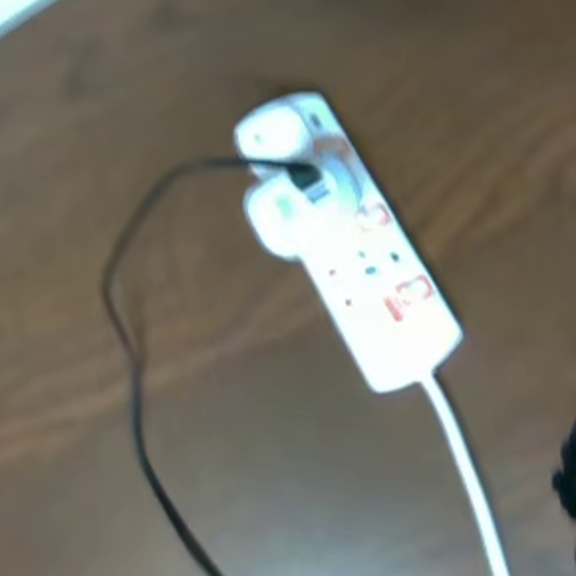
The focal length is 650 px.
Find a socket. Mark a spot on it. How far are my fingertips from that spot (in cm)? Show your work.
Where the fingertips would meet: at (212, 484), depth ≈ 9.5 cm
Socket: at (350, 247), depth ≈ 41.8 cm
Forward = object depth - fingertip depth = 41.8 - 9.5 = 32.3 cm
Right of the fingertips ≈ 8.8 cm
Down from the fingertips ≈ -3.5 cm
Distance = √(forward² + right² + down²) = √(32.3² + 8.8² + (-3.5)²) = 33.7 cm
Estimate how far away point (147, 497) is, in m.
0.457
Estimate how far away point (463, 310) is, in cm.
41.5
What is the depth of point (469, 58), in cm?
44.3
